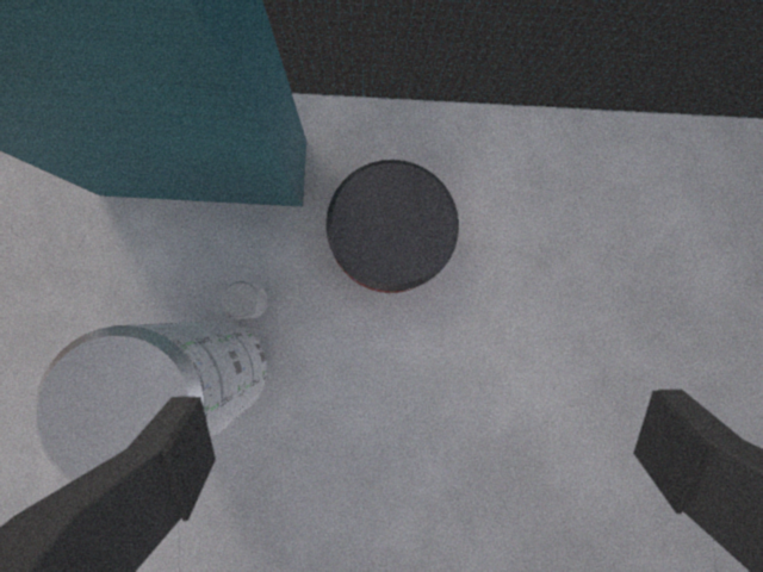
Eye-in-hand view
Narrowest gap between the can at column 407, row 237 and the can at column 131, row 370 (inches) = 2.9 in
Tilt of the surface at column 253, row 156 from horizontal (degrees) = 90°
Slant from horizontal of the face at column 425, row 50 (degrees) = 90°
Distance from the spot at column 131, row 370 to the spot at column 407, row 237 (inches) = 6.4 in
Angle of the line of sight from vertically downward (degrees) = 5°
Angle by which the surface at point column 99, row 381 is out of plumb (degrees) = 90°
